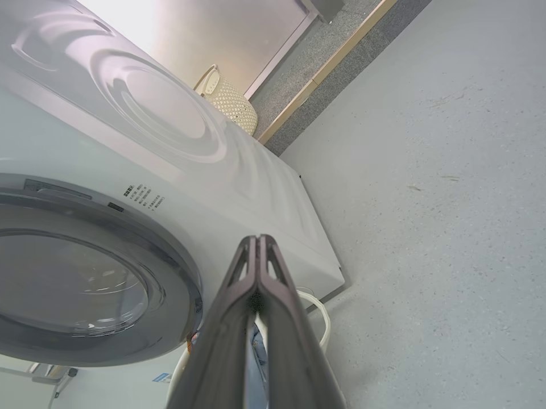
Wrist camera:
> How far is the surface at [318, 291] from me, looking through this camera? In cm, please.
About 60.2 cm
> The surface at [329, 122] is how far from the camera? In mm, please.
About 1019 mm
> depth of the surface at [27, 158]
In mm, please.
About 319 mm
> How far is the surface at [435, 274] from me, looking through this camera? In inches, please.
About 20.2 in
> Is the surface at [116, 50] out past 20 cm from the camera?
Yes
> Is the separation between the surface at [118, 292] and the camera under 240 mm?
No
